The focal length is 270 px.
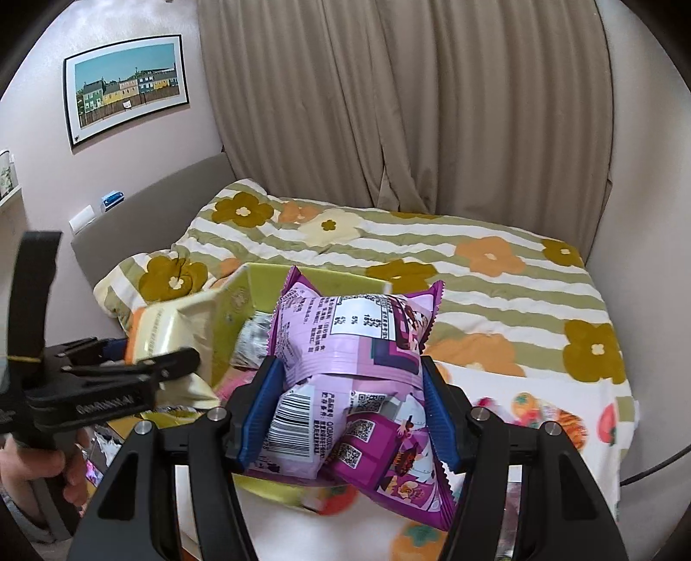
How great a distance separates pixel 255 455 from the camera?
71mm

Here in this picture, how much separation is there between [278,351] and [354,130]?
1.29 m

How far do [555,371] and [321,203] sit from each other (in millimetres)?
1353

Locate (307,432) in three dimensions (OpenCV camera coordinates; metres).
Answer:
(-0.015, 0.052, 0.091)

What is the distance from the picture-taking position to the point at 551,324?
623 mm

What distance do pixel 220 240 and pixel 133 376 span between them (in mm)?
1042

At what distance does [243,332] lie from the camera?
0.38 m

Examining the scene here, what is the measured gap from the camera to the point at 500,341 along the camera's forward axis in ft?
2.06

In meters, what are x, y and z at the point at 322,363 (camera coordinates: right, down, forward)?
(-0.009, 0.026, 0.098)

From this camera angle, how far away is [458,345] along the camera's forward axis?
25.16 inches

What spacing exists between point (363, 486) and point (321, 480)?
21mm

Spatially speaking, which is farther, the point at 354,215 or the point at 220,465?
the point at 354,215

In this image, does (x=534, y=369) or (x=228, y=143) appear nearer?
(x=534, y=369)

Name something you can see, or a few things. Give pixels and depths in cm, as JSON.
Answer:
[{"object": "purple packet", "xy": [359, 367], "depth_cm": 9.5}]

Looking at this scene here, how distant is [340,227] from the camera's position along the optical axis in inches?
44.24

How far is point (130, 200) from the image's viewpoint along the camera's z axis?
855mm

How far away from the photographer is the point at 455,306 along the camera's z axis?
2.432ft

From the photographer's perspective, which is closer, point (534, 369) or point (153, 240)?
point (534, 369)
